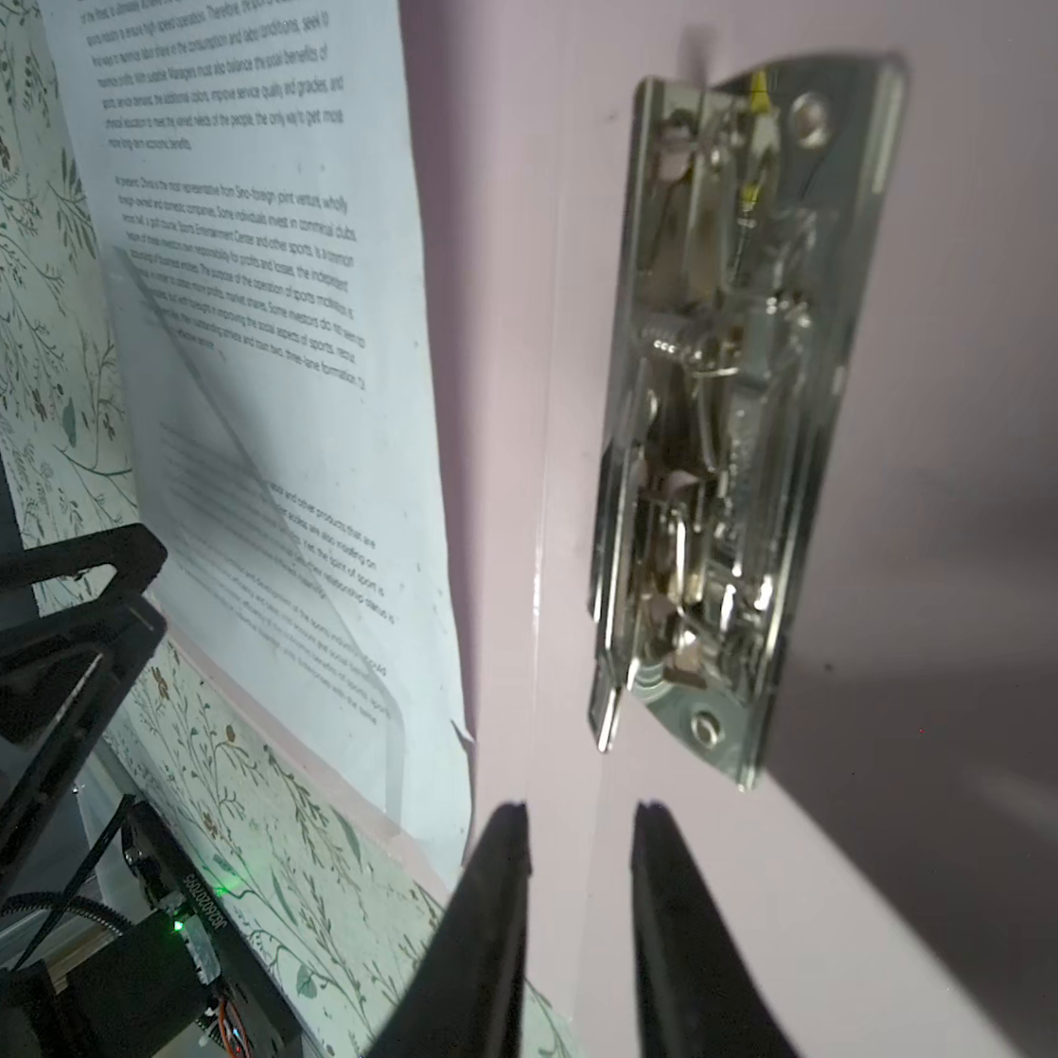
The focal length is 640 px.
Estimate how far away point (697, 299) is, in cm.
9.2
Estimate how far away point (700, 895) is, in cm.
7.4
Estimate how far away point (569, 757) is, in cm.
14.1
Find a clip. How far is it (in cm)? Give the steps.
Position in the image: (730, 393)
Endpoints: (643, 705), (779, 59)
Apparent span = sqrt((779 - 643)^2 + (705 - 59)^2) = 660 px
True span ≈ 9.9 cm
Depth = focal length * true span / apparent span = 640 * 9.9 / 660 = 9.6 cm
